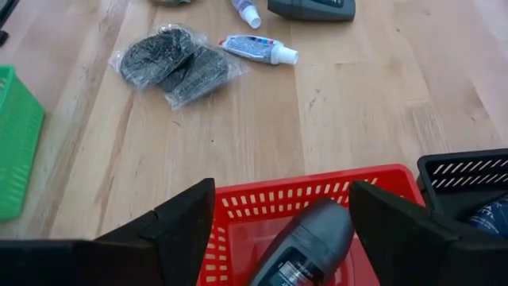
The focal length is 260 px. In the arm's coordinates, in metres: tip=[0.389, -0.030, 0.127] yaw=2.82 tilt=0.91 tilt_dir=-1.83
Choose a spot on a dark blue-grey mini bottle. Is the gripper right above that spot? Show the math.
Dark blue-grey mini bottle: at (305, 246)
Spot straight below the gripper: (279, 231)
Offset right in the image ≈ 0.016 m
Offset up in the image ≈ -0.011 m
Image right, in the arm's axes = (cos(yaw), sin(yaw)) = (cos(2.82), sin(2.82)) = (-0.949, 0.316)
Image up, in the arm's axes = (-sin(yaw), cos(yaw)) = (-0.316, -0.949)
Move = offset right · image right + offset up · image up = 0.016 · (-0.949, 0.316) + (-0.011) · (-0.316, -0.949) = (-0.012, 0.015) m
Goal = tip + move = (0.389, -0.030) + (-0.012, 0.015) = (0.377, -0.015) m
Length of the move = √((-0.012)² + 0.015²) = 0.019 m
Lined up (within 0.02 m)? 0.019 < 0.02, so yes
